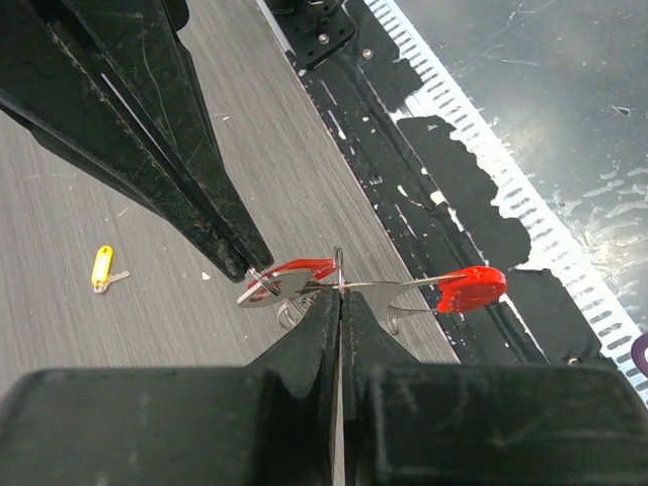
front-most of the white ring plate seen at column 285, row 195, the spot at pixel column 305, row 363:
not found
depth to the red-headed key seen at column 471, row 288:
17 cm
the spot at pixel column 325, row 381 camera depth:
8 cm
